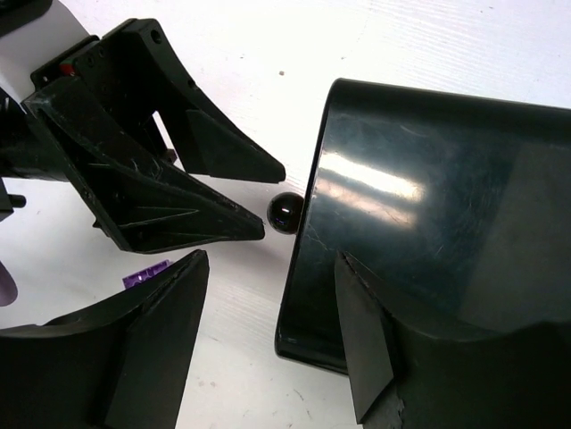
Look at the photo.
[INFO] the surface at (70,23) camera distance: 17.6 cm.
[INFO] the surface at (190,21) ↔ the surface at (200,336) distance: 39.6 cm.
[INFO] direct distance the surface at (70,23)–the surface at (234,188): 25.7 cm.
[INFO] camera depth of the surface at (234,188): 42.1 cm.
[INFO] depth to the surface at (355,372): 10.9 cm.
